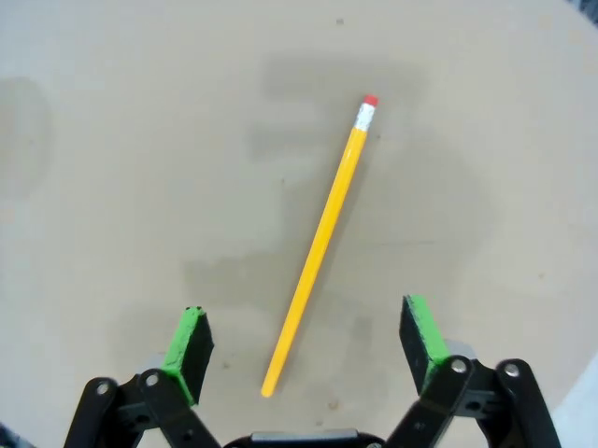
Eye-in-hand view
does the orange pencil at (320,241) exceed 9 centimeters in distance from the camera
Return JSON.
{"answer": true}

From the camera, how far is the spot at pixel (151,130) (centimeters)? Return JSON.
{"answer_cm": 16.1}

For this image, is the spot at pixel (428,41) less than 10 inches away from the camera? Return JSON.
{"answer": true}

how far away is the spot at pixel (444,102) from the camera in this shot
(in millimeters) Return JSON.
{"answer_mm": 155}

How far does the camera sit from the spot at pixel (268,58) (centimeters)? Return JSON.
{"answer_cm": 15.1}

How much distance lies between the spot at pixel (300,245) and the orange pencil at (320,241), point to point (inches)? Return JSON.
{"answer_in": 0.5}

